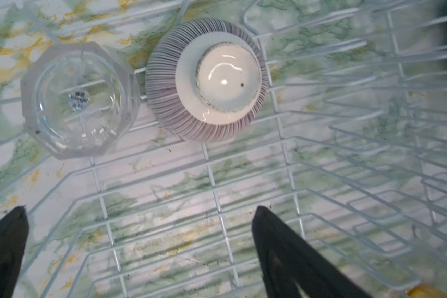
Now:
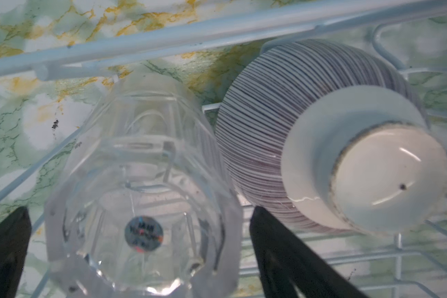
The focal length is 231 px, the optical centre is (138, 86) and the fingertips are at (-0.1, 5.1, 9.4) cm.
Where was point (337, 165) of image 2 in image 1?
[198, 70]
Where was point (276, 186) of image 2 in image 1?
[176, 101]
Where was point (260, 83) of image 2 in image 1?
[164, 43]
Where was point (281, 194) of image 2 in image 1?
[179, 105]
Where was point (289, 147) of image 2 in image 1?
[178, 72]
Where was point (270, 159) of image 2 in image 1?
[170, 84]
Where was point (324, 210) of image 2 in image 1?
[197, 102]
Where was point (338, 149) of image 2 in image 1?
[197, 61]
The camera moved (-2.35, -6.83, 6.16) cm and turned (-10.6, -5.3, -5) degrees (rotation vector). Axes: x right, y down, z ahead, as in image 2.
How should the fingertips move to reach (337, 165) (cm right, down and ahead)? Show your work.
Same point in image 1: (198, 70)
Lens distortion: small
Corrected for the turn = (198, 70) rotated by (10.6, 5.3, 5) degrees = (227, 32)
Shift in y = 32 - 165 = -133 px
Pixels from centre = 32 - 86 = -54 px
Depth = (focal length * move down - pixels from centre * move ahead) / shift = (231 * (-6.83) - (-54) * 6.16) / (-133) = (-1577.73 - (-332.64)) / (-133) = -1245.09 / (-133) = 9.4 cm
Right of the camera = (x - centre x) * depth / focal length = (337 - 138) * 9.4 / 231 = 8.1 cm
Down from the camera = (y - centre y) * depth / focal length = (165 - 86) * 9.4 / 231 = 3.2 cm
Offset = (right, down, depth) - fingertips = (8.1, 3.2, 9.4) - (-0.1, 5.1, 9.4) = (8.2, -1.9, 0.0) cm
Would the fingertips close on that exact spot? no
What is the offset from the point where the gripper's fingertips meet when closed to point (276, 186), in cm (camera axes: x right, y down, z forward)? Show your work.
Same point in image 1: (176, 101)
Lens distortion: small
Corrected for the turn = (176, 101) rotated by (10.6, 5.3, 5) degrees = (199, 62)
Shift in y = 62 - 186 = -124 px
Pixels from centre = 62 - 86 = -24 px
Depth = (focal length * move down - pixels from centre * move ahead) / shift = (231 * (-6.83) - (-24) * 6.16) / (-124) = (-1577.73 - (-147.84)) / (-124) = -1429.89 / (-124) = 11.5 cm
Right of the camera: about 6.8 cm
Down from the camera: about 4.7 cm
Offset = (right, down, depth) - fingertips = (6.8, 4.7, 11.5) - (-0.1, 5.1, 9.4) = (6.9, -0.4, 2.1) cm
Would the fingertips close on that exact spot? no
